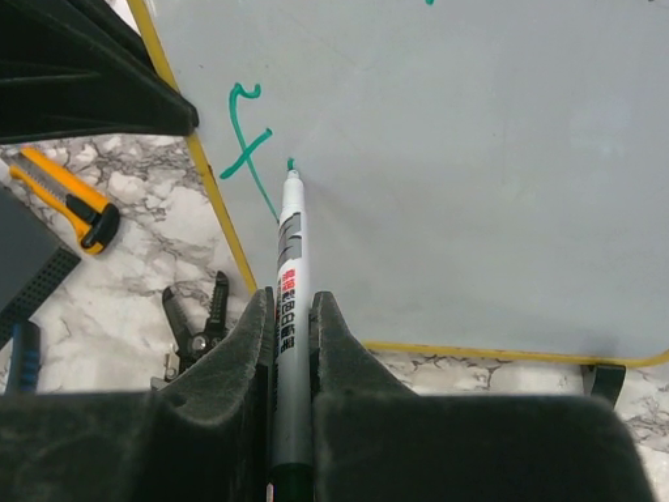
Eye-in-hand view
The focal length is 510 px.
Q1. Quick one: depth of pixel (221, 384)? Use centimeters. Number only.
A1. 8.4

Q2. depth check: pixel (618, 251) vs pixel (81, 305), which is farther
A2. pixel (81, 305)

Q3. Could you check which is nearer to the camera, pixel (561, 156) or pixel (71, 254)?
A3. pixel (561, 156)

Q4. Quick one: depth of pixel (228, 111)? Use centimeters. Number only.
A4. 18.7

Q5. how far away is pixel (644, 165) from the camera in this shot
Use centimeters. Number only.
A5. 17.8

